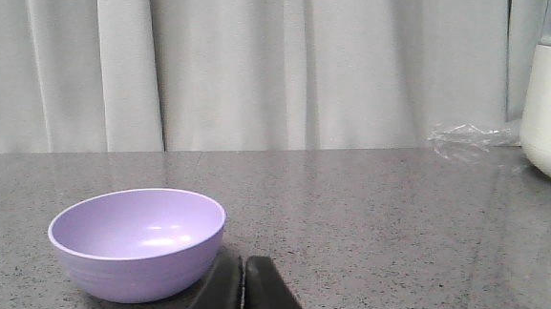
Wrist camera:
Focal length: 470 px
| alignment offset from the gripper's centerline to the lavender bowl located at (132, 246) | Left 9 centimeters, down 13 centimeters. |
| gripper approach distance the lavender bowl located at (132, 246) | 26 centimeters. |
